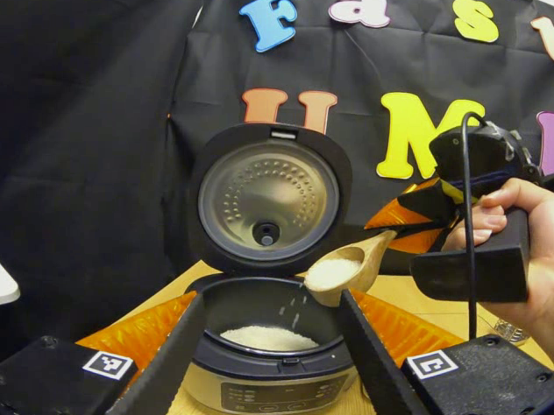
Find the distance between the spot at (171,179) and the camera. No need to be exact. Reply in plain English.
The distance between the lens and the spot at (171,179) is 97 cm.

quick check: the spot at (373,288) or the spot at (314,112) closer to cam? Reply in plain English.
Measured from the camera, the closer of the spot at (373,288) and the spot at (314,112) is the spot at (373,288).

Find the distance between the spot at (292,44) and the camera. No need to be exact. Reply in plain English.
Seen from the camera, the spot at (292,44) lies at a depth of 85 cm.

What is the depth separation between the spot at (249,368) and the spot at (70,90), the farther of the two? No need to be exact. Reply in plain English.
The camera's distance to the spot at (70,90) is greater than its distance to the spot at (249,368) by 40 cm.

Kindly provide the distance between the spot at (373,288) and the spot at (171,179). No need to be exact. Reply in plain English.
A string stretched from the spot at (373,288) to the spot at (171,179) would measure 80 cm.

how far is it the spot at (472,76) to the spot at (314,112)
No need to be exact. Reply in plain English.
Straight-line distance, the spot at (472,76) to the spot at (314,112): 57 cm.

